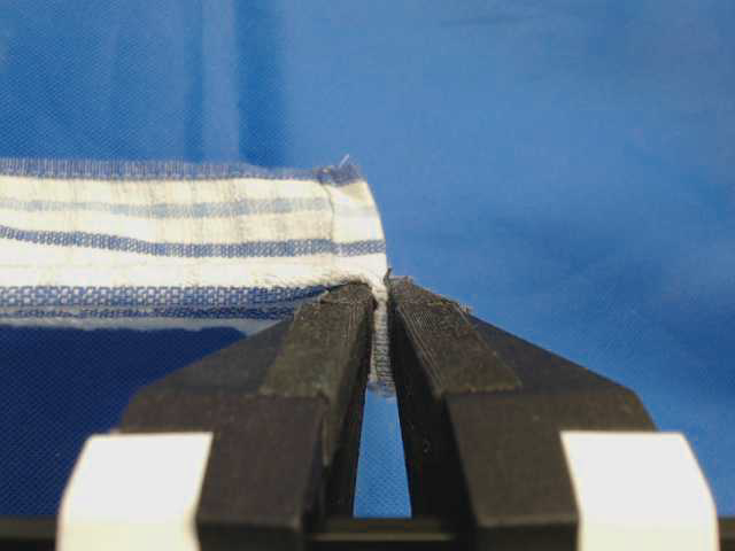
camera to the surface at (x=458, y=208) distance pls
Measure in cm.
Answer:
27.1 cm
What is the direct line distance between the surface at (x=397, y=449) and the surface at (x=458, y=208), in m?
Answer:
0.092 m
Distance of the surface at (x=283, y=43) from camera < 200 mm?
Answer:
no
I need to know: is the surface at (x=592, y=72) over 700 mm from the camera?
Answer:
no
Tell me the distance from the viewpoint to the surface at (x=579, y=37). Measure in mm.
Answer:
306 mm
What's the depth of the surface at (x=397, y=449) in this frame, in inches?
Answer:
9.2 in
